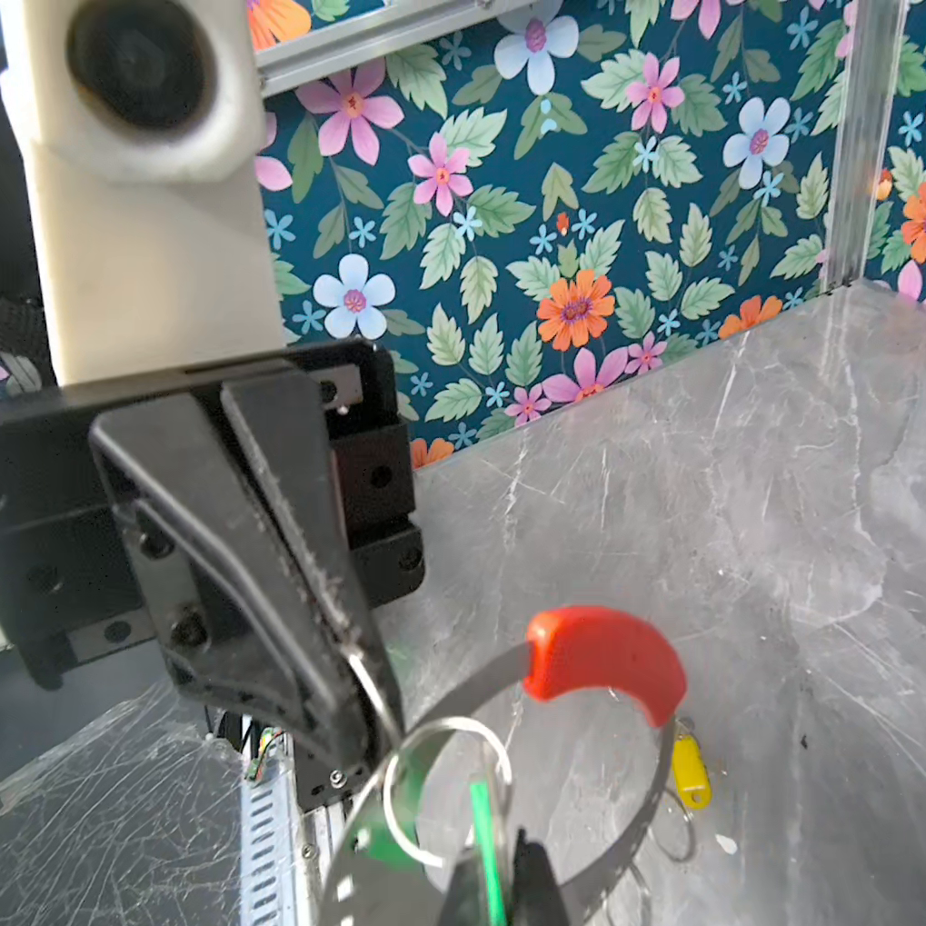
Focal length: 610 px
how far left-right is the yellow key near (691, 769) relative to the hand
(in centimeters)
13.4 right
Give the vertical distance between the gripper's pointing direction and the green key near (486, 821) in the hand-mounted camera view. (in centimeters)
1.0 up
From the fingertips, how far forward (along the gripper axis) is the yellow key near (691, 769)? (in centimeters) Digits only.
23.8
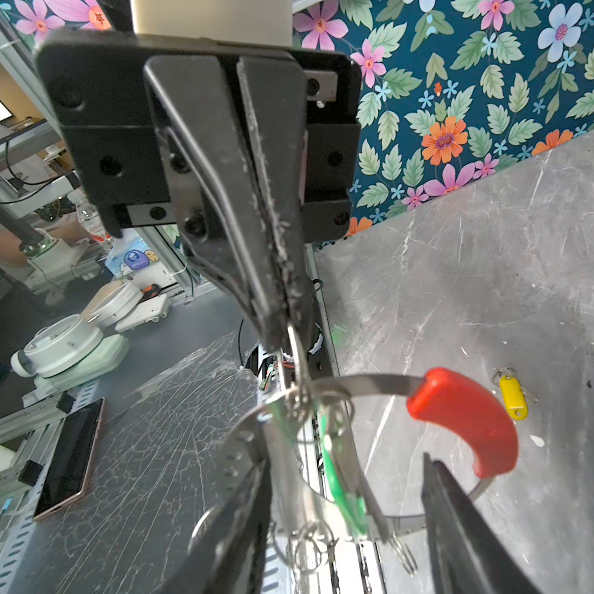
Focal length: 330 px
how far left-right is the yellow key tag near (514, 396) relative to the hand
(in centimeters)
19.2 right
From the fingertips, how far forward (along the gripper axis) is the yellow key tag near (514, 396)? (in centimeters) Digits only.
22.0
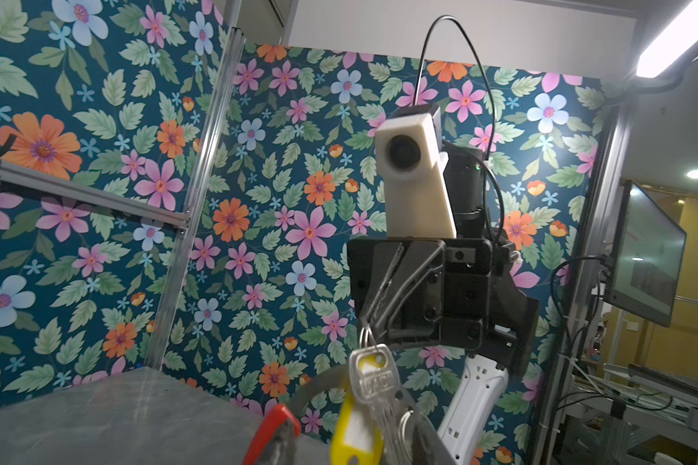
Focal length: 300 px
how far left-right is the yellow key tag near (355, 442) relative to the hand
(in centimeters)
0.1 right
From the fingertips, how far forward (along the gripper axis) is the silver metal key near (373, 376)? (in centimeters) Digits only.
3.5
